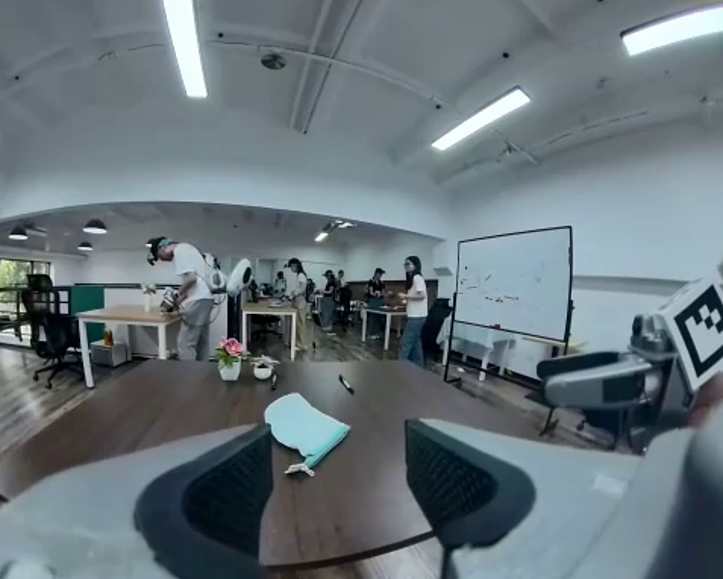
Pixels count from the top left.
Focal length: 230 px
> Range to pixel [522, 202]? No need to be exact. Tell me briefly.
Approximately 2.7m.
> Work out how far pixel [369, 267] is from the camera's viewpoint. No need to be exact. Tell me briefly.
It's about 5.9m away.
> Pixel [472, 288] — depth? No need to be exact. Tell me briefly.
2.2m from the camera.
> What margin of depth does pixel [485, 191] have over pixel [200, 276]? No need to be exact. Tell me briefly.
About 1.5m further away.
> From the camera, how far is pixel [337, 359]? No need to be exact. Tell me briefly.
About 3.2m.
